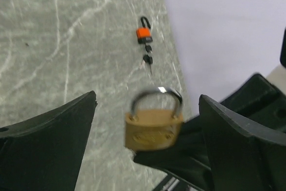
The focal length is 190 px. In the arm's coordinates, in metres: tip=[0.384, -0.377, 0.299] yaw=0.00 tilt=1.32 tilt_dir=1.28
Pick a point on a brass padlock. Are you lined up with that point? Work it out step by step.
Brass padlock: at (153, 127)
Going straight down, the gripper lands at: (31, 117)
Offset right in the image ≈ -0.014 m, ignoring height (the point only appears right of the landing spot because of the viewpoint)
Offset up in the image ≈ -0.023 m
Image right, in the arm's axes = (cos(yaw), sin(yaw)) = (cos(0.00), sin(0.00)) = (1.000, 0.000)
Image up, in the arm's axes = (-sin(yaw), cos(yaw)) = (0.000, 1.000)
Move = offset right × image right + offset up × image up = -0.014 × (1.000, 0.000) + (-0.023) × (0.000, 1.000) = (-0.014, -0.023) m
Goal = tip + move = (0.384, -0.377) + (-0.014, -0.023) = (0.370, -0.400) m
Distance to move = √((-0.014)² + (-0.023)²) = 0.027 m
Lined up (within 0.02 m)? 0.027 ≥ 0.02, so no
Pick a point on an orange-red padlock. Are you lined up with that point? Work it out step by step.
Orange-red padlock: at (142, 32)
Going straight down, the gripper lands at: (31, 117)
Offset right in the image ≈ 0.225 m
Offset up in the image ≈ 0.251 m
Image right, in the arm's axes = (cos(yaw), sin(yaw)) = (cos(0.00), sin(0.00)) = (1.000, 0.000)
Image up, in the arm's axes = (-sin(yaw), cos(yaw)) = (0.000, 1.000)
Move = offset right × image right + offset up × image up = 0.225 × (1.000, 0.000) + 0.251 × (0.000, 1.000) = (0.225, 0.251) m
Goal = tip + move = (0.384, -0.377) + (0.225, 0.251) = (0.609, -0.126) m
Distance to move = √(0.225² + 0.251²) = 0.337 m
Lined up (within 0.02 m)? 0.337 ≥ 0.02, so no
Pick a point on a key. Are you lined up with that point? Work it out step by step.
Key: at (147, 57)
Going straight down, the gripper lands at: (31, 117)
Offset right in the image ≈ 0.262 m
Offset up in the image ≈ 0.191 m
Image right, in the arm's axes = (cos(yaw), sin(yaw)) = (cos(0.00), sin(0.00)) = (1.000, 0.000)
Image up, in the arm's axes = (-sin(yaw), cos(yaw)) = (0.000, 1.000)
Move = offset right × image right + offset up × image up = 0.262 × (1.000, 0.000) + 0.191 × (0.000, 1.000) = (0.262, 0.191) m
Goal = tip + move = (0.384, -0.377) + (0.262, 0.191) = (0.646, -0.186) m
Distance to move = √(0.262² + 0.191²) = 0.324 m
Lined up (within 0.02 m)? 0.324 ≥ 0.02, so no
